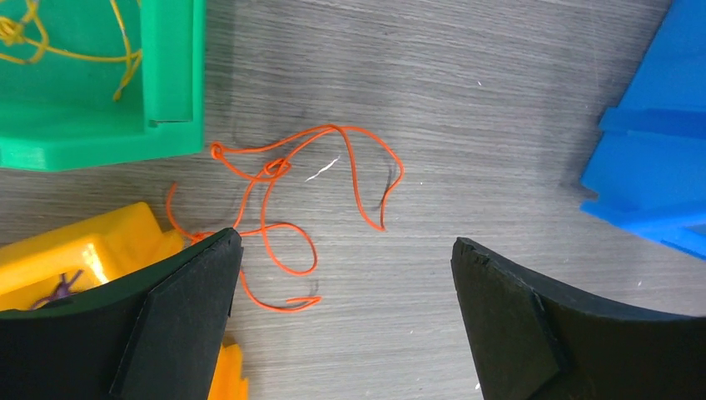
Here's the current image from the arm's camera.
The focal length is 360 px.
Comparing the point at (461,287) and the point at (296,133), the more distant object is the point at (296,133).
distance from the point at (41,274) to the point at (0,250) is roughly 7 cm
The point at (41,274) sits 13 cm from the camera.
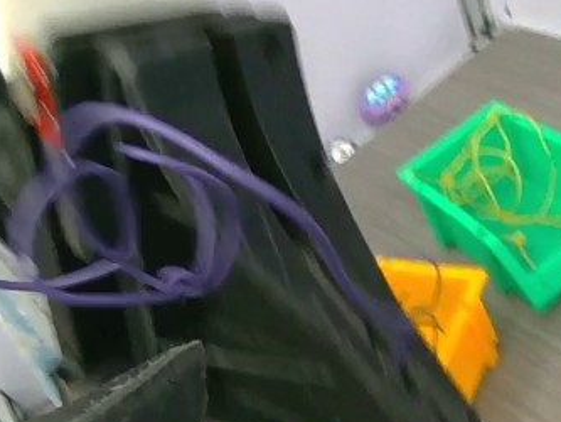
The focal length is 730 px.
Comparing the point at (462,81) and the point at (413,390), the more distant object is the point at (462,81).
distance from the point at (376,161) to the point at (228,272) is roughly 66 cm
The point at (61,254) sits 19 cm from the camera.
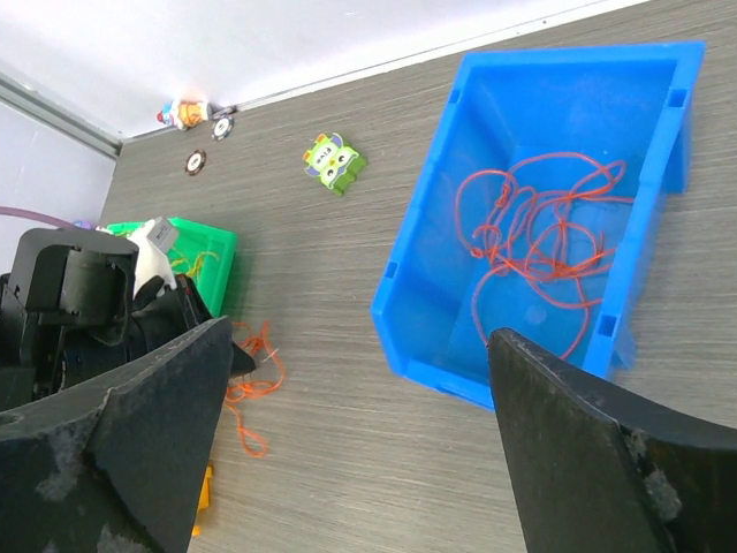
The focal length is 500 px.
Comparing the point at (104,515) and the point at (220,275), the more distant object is the point at (220,275).
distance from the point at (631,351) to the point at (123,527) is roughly 32 cm
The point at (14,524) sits 6 cm from the camera.
